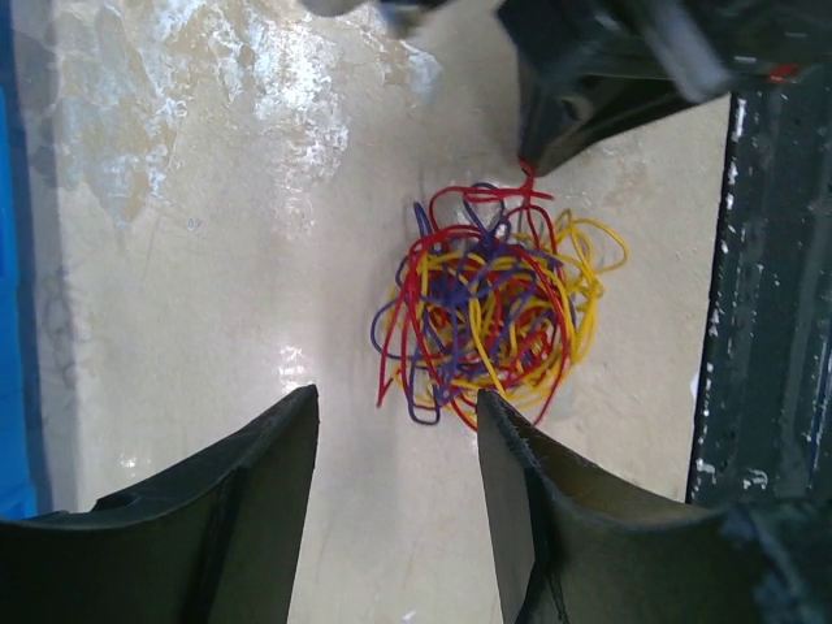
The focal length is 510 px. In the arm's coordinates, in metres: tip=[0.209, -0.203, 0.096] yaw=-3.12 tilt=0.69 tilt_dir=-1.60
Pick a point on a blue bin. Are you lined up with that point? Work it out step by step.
Blue bin: at (13, 449)
Going straight down, the gripper lands at: (395, 345)
Error right in the image ≈ -0.148 m
Error up in the image ≈ -0.035 m
Image right, in the arm's axes = (cos(yaw), sin(yaw)) = (cos(-3.12), sin(-3.12)) = (-1.000, -0.022)
Image up, in the arm's axes = (-sin(yaw), cos(yaw)) = (0.022, -1.000)
Move = error right × image right + error up × image up = -0.148 × (-1.000, -0.022) + (-0.035) × (0.022, -1.000) = (0.147, 0.038) m
Goal = tip + move = (0.209, -0.203) + (0.147, 0.038) = (0.356, -0.165) m
Length of the move = √(0.147² + 0.038²) = 0.152 m
Lined up (within 0.02 m)? 0.152 ≥ 0.02, so no
